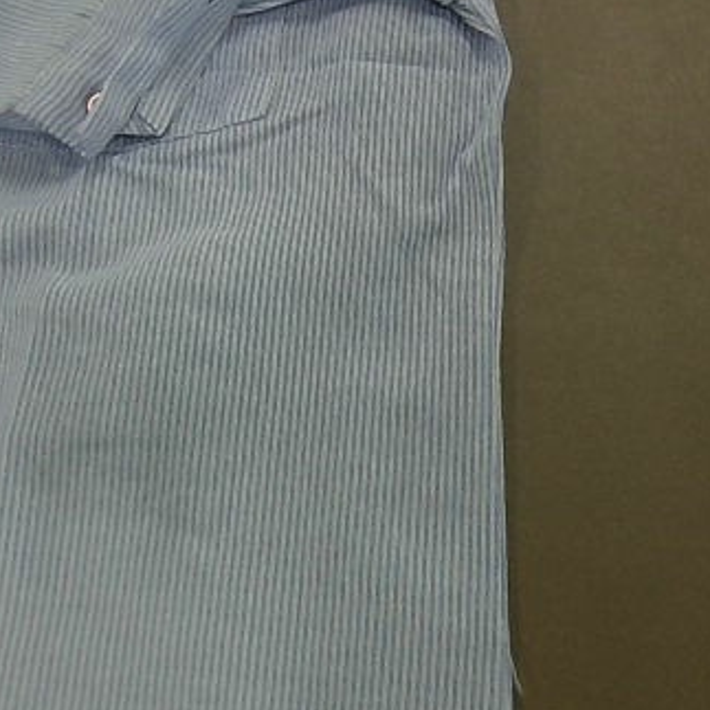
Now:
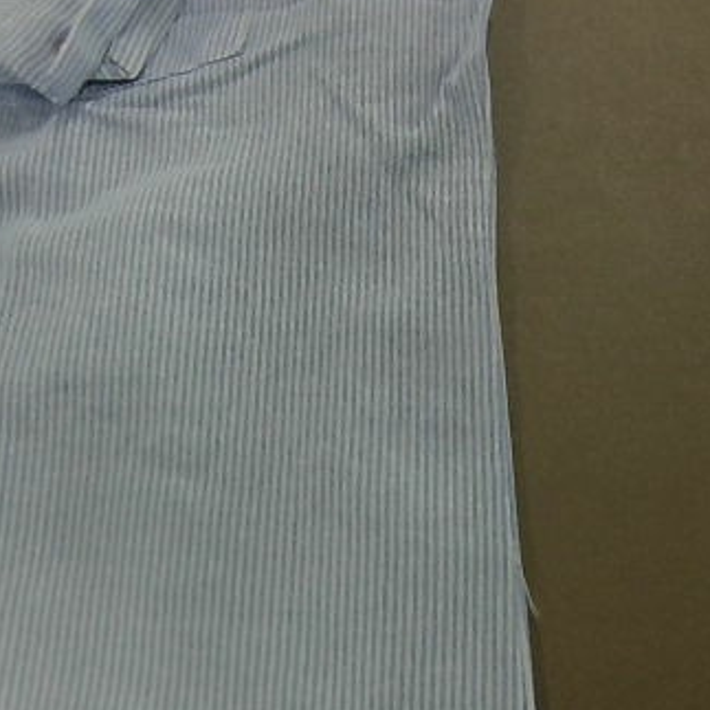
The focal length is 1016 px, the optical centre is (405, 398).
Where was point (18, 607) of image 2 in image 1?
[38, 656]
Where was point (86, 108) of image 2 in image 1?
[114, 163]
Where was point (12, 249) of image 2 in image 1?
[38, 302]
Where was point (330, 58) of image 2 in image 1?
[351, 128]
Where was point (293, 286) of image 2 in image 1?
[307, 357]
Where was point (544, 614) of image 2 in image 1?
[528, 692]
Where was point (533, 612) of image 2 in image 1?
[518, 689]
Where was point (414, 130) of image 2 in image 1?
[428, 207]
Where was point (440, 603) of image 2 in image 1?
[432, 675]
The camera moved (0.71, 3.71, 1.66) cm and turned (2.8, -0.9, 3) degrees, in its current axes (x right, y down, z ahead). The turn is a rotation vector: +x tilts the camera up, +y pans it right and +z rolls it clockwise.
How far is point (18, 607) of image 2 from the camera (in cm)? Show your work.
Match in image 1: (38, 656)
Lens distortion: small
With the camera's turn undone = (38, 656) rotated by (-2.8, 0.9, -3) degrees = (66, 727)
Parallax in y = 727 − 607 = 120 px
Pixels from centre = 727 − 398 = 329 px
Depth = (focal length × move down − pixels from centre × move ahead) ÷ parallax = (1016 × 3.71 − 329 × 1.66) ÷ 120 = (3769.36 − 546.14) ÷ 120 = 3223.22 ÷ 120 = 26.9 cm
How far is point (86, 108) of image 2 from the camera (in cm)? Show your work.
Match in image 1: (114, 163)
Lens distortion: small
With the camera's turn undone = (114, 163) rotated by (-2.8, 0.9, -3) degrees = (123, 231)
Parallax in y = 231 − 108 = 123 px
Pixels from centre = 231 − 398 = -167 px
Depth = (focal length × move down − pixels from centre × move ahead) ÷ parallax = (1016 × 3.71 − (-167) × 1.66) ÷ 123 = (3769.36 − (-277.22)) ÷ 123 = 4046.58 ÷ 123 = 32.9 cm
